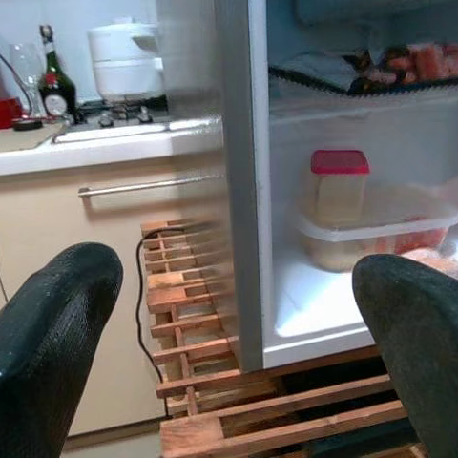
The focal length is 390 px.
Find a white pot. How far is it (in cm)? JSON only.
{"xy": [124, 80], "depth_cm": 95.1}
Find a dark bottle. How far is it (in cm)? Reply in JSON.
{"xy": [56, 88], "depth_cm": 98.9}
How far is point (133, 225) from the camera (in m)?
0.761
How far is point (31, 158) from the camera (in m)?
0.674
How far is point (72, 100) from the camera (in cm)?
101.6
